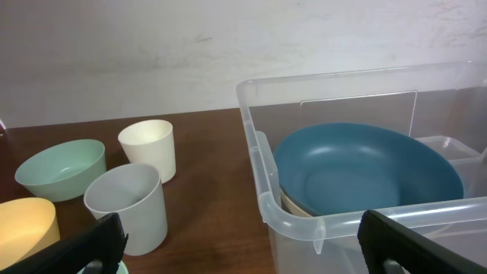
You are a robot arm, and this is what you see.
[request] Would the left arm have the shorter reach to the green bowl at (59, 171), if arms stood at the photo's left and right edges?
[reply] Yes.
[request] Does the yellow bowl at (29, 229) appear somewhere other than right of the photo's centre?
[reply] Yes.
